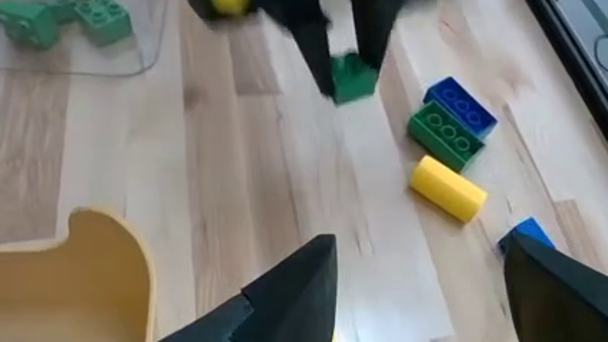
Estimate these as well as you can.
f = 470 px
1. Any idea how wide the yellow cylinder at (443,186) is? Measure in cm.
About 3.1 centimeters.
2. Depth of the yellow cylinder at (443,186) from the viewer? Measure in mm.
About 376 millimeters.
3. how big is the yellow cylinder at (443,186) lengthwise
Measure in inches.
About 2.3 inches.
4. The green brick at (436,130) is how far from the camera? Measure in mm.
About 415 millimeters.
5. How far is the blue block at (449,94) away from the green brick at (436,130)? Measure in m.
About 0.045 meters.
